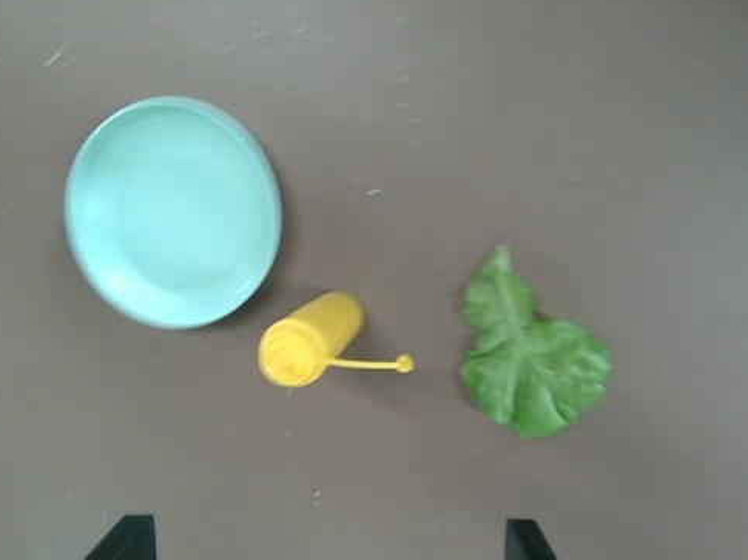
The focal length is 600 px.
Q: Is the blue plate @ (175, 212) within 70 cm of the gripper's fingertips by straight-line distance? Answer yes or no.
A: Yes
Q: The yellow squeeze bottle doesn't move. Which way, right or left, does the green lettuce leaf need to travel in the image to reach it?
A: Left
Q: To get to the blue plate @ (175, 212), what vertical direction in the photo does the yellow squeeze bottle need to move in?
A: Up
